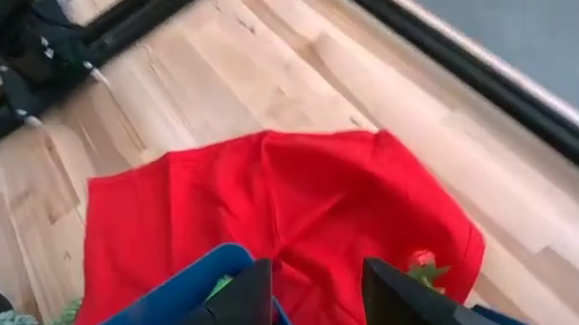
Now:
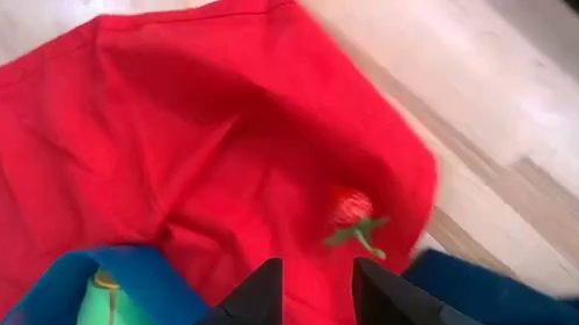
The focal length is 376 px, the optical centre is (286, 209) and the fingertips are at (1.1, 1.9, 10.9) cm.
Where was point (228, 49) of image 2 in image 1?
[349, 153]
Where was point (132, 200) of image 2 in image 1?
[259, 238]
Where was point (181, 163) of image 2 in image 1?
[299, 219]
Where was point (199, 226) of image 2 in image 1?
[301, 264]
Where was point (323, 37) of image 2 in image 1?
[410, 156]
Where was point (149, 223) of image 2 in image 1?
[269, 255]
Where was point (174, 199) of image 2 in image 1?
[289, 242]
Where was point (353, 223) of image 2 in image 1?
[422, 266]
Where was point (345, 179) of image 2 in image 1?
[417, 241]
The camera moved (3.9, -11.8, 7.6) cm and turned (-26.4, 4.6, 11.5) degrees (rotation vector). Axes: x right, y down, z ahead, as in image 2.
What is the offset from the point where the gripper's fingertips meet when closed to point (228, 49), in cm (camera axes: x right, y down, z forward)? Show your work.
Match in image 1: (349, 153)
Lens distortion: small
Corrected for the turn = (349, 153) rotated by (26.4, -4.6, -11.5) degrees = (293, -62)
Shift in y = -62 - 49 = -111 px
Pixels from centre = -62 - 209 = -271 px
Depth = (focal length · move down - pixels from centre · move ahead) / shift = (376 · (-11.8) - (-271) · 7.6) / (-111) = (-4436.8 - (-2059.6)) / (-111) = -2377.2 / (-111) = 21.4 cm
Right of the camera = (x - centre x) · depth / focal length = (228 - 286) · 21.4 / 376 = -3.3 cm
Down from the camera = (y - centre y) · depth / focal length = (49 - 209) · 21.4 / 376 = -9.1 cm
From the fingertips = (right, down, depth) - fingertips = (-3.3, -9.1, 21.4) - (1.1, 1.9, 10.9) = (-4.4, -11.0, 10.5) cm
Between the fingers? no
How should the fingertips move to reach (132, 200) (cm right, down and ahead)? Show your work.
Match in image 1: (259, 238)
Lens distortion: small
Corrected for the turn = (259, 238) rotated by (26.4, -4.6, -11.5) degrees = (213, 67)
Shift in y = 67 - 200 = -133 px
Pixels from centre = 67 - 209 = -142 px
Depth = (focal length · move down - pixels from centre · move ahead) / shift = (376 · (-11.8) - (-142) · 7.6) / (-133) = (-4436.8 - (-1079.2)) / (-133) = -3357.6 / (-133) = 25.2 cm
Right of the camera = (x - centre x) · depth / focal length = (132 - 286) · 25.2 / 376 = -10.3 cm
Down from the camera = (y - centre y) · depth / focal length = (200 - 209) · 25.2 / 376 = -0.6 cm
From the fingertips = (right, down, depth) - fingertips = (-10.3, -0.6, 25.2) - (1.1, 1.9, 10.9) = (-11.4, -2.5, 14.3) cm
Between the fingers? no
